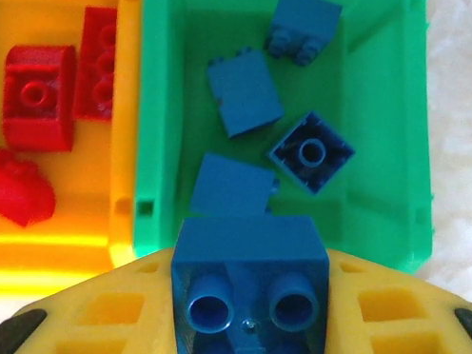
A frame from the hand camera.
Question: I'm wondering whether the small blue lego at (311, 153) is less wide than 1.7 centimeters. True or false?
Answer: false

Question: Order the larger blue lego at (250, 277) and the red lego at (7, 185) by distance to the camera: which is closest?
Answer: the larger blue lego

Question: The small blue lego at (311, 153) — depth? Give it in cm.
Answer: 19.2 centimeters

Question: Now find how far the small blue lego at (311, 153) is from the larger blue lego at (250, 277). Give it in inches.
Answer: 5.0 inches

